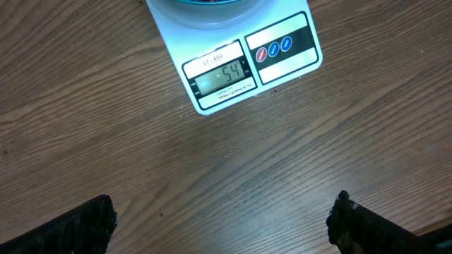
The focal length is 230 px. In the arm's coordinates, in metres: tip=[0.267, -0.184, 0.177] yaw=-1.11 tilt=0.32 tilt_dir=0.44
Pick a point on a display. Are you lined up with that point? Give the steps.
Display: at (228, 73)
Where the gripper would land: (225, 134)
Gap right in the image ~ 0.002 m
Gap up in the image ~ 0.070 m
Image right, in the arm's axes = (cos(yaw), sin(yaw)) = (cos(-1.11), sin(-1.11)) = (0.445, -0.896)
Image up, in the arm's axes = (-sin(yaw), cos(yaw)) = (0.896, 0.445)
Move = gap right * image right + gap up * image up = 0.002 * (0.445, -0.896) + 0.070 * (0.896, 0.445) = (0.064, 0.029) m
New position = tip + move = (0.267, -0.184) + (0.064, 0.029) = (0.331, -0.155) m
Length of the move = sqrt(0.064**2 + 0.029**2) = 0.070 m
Lined up (within 0.02 m)? 0.070 >= 0.02, so no
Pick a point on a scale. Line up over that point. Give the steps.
Scale: at (242, 43)
Where the gripper would land: (225, 134)
Gap right in the image ~ 0.017 m
Gap up in the image ~ 0.102 m
Image right, in the arm's axes = (cos(yaw), sin(yaw)) = (cos(-1.11), sin(-1.11)) = (0.445, -0.896)
Image up, in the arm's axes = (-sin(yaw), cos(yaw)) = (0.896, 0.445)
Move = gap right * image right + gap up * image up = 0.017 * (0.445, -0.896) + 0.102 * (0.896, 0.445) = (0.099, 0.030) m
New position = tip + move = (0.267, -0.184) + (0.099, 0.030) = (0.366, -0.154) m
Length of the move = sqrt(0.099**2 + 0.030**2) = 0.103 m
Lined up to begin with (within 0.02 m)? 0.103 >= 0.02, so no
